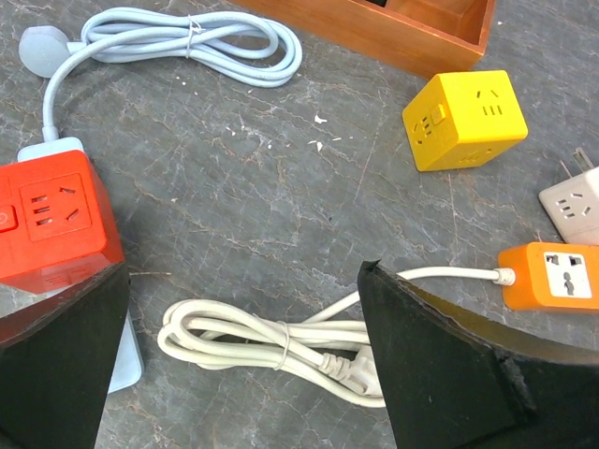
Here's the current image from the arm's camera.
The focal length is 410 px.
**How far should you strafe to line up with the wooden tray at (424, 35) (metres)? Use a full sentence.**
With respect to the gripper tips, the lateral displacement of the wooden tray at (424, 35) is 0.146 m to the right.

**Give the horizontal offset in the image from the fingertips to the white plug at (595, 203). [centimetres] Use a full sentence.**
The arm's lateral step to align the jaws with the white plug at (595, 203) is 26.6 cm to the right.

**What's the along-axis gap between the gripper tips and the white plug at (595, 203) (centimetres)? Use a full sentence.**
The forward offset of the white plug at (595, 203) from the gripper's fingertips along the approach axis is 12.4 cm.

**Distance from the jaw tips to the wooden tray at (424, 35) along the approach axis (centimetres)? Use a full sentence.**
The fingertips would draw level with the wooden tray at (424, 35) after a forward move of 24.8 cm.

